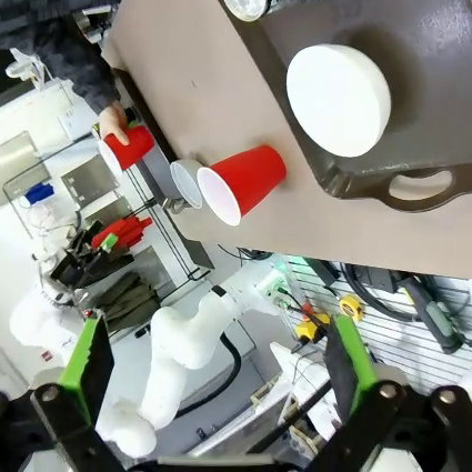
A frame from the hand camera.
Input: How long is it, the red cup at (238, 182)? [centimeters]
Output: 13.2 centimeters.
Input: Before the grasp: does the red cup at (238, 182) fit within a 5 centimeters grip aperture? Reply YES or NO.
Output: NO.
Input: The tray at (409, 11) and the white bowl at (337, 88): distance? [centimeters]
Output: 9.8 centimeters.
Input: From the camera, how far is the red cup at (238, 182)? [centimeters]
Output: 55.0 centimeters.
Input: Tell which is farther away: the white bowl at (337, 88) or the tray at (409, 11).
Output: The white bowl.
